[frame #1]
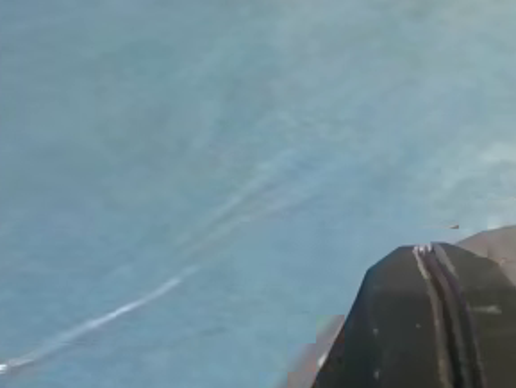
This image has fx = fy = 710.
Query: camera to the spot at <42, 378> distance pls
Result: approximately 6.8 inches
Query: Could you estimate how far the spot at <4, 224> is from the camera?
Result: approximately 8.3 inches
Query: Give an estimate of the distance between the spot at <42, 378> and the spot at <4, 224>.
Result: approximately 2.2 inches
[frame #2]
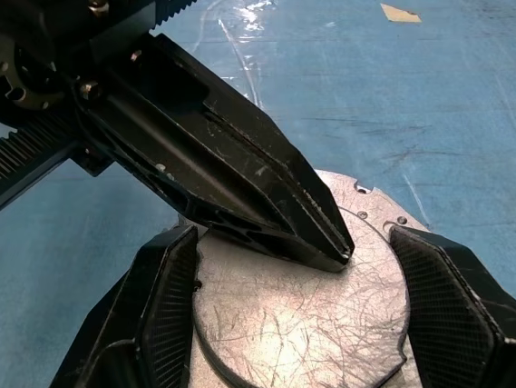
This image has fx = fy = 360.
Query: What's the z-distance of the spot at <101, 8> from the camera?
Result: approximately 2.7 inches
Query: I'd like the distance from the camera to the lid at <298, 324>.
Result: approximately 3.1 inches
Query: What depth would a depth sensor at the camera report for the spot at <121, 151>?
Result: approximately 3.3 inches
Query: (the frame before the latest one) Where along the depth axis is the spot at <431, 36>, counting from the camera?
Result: approximately 12.8 inches
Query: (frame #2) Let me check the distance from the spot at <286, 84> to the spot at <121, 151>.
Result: approximately 5.6 inches
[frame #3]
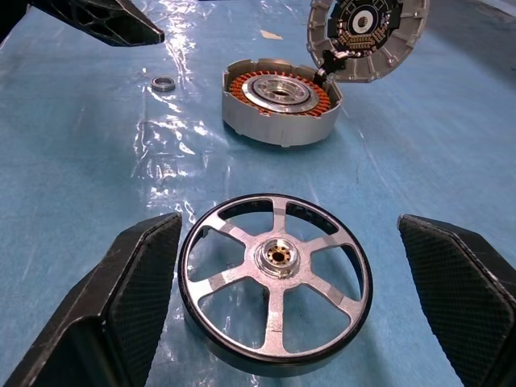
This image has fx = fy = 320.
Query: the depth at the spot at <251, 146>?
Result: approximately 9.1 inches
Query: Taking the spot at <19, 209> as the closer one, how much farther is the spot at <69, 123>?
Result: approximately 2.2 inches
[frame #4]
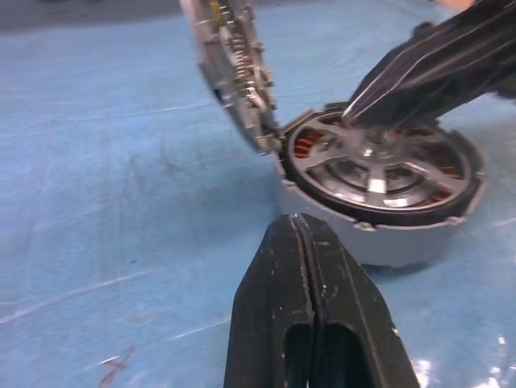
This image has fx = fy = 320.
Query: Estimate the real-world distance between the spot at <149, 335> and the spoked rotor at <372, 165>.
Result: approximately 4.4 inches
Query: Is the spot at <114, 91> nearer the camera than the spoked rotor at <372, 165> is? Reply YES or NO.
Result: NO
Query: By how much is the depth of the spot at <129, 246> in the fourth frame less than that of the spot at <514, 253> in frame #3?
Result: 1.5 inches
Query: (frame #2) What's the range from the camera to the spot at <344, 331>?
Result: approximately 3.1 inches
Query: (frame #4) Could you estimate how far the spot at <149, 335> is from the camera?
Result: approximately 4.7 inches
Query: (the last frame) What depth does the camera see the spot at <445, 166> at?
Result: approximately 5.4 inches
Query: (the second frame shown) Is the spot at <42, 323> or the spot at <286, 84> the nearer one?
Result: the spot at <42, 323>
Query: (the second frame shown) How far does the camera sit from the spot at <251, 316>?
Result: approximately 3.2 inches
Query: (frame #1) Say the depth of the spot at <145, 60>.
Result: approximately 11.4 inches
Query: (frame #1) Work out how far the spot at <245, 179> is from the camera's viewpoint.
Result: approximately 9.2 inches
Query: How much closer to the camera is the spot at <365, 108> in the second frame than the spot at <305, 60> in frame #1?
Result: 4.0 inches
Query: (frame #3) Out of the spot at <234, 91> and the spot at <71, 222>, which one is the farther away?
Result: the spot at <234, 91>
